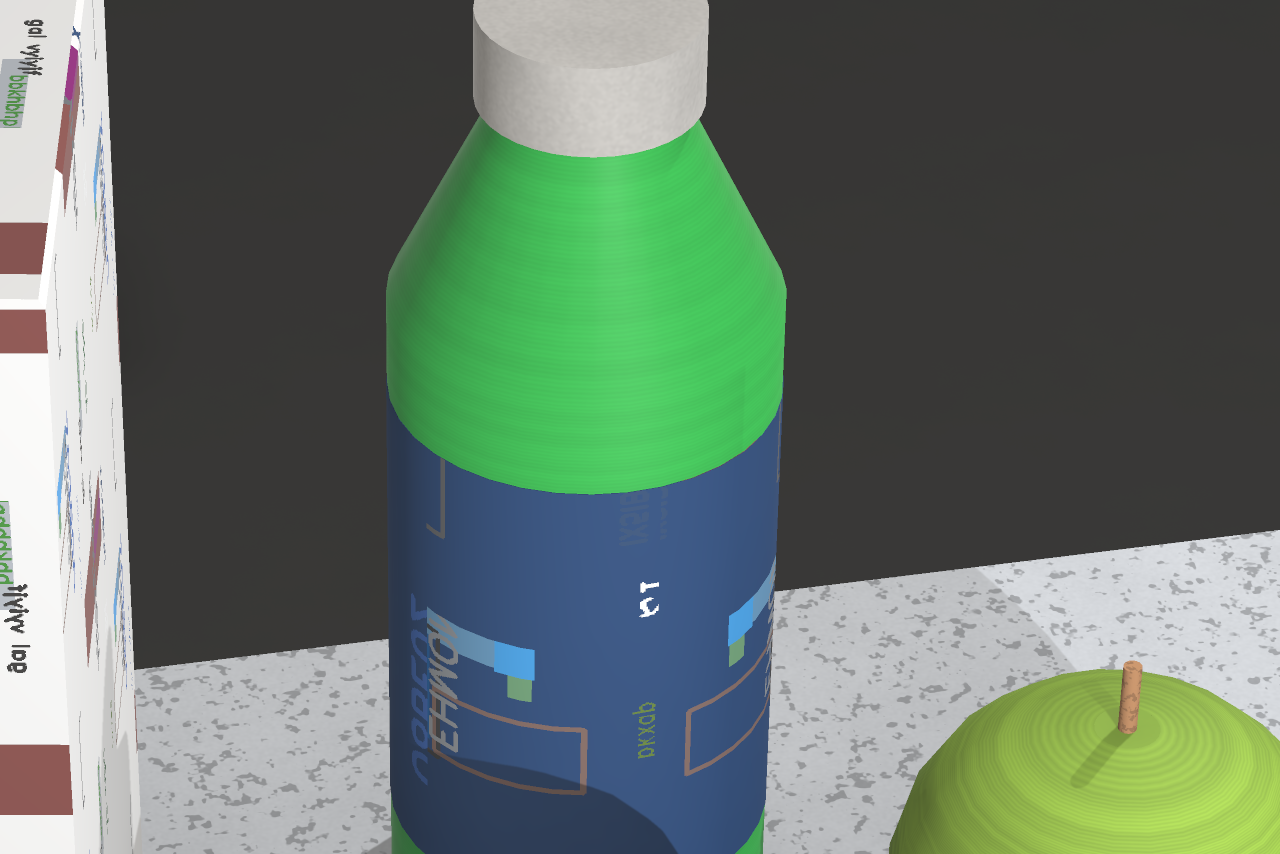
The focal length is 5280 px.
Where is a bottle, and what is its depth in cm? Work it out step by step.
Pixel: (583, 457)
Opposite edges: (387, 427), (781, 427)
Size in the image = 781 - 387 = 394 px
Real size ~ 5.2 cm
Distance = focal length * real size / size in the image = 5280 * 5.2 / 394 = 69.7 cm
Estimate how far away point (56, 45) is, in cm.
61.2
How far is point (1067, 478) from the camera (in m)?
2.293
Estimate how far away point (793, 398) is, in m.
2.339
